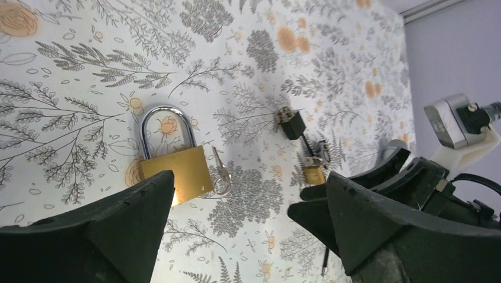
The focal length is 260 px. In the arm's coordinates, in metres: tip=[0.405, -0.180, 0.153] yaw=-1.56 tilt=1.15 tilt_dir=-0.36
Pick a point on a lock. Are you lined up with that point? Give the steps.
Lock: pixel (186, 163)
Spot straight below the gripper: (161, 178)
Offset right in the picture ≈ 0.019 m
Offset up in the picture ≈ 0.015 m
Picture right, in the arm's axes = (cos(yaw), sin(yaw)) = (cos(-1.56), sin(-1.56)) = (0.011, -1.000)
Picture up, in the arm's axes = (-sin(yaw), cos(yaw)) = (1.000, 0.011)
Move = offset right × picture right + offset up × picture up = 0.019 × (0.011, -1.000) + 0.015 × (1.000, 0.011) = (0.015, -0.019) m
Goal = tip + move = (0.405, -0.180) + (0.015, -0.019) = (0.420, -0.199) m
Length of the move = √(0.015² + (-0.019)²) = 0.024 m
Lined up (within 0.02 m)? 0.024 ≥ 0.02, so no
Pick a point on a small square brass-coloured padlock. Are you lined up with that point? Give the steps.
Small square brass-coloured padlock: pixel (314, 174)
Spot straight below the gripper: (161, 178)
Offset right in the picture ≈ 0.220 m
Offset up in the picture ≈ 0.009 m
Picture right, in the arm's axes = (cos(yaw), sin(yaw)) = (cos(-1.56), sin(-1.56)) = (0.011, -1.000)
Picture up, in the arm's axes = (-sin(yaw), cos(yaw)) = (1.000, 0.011)
Move = offset right × picture right + offset up × picture up = 0.220 × (0.011, -1.000) + 0.009 × (1.000, 0.011) = (0.011, -0.220) m
Goal = tip + move = (0.405, -0.180) + (0.011, -0.220) = (0.416, -0.400) m
Length of the move = √(0.011² + (-0.220)²) = 0.220 m
Lined up (within 0.02 m)? 0.220 ≥ 0.02, so no
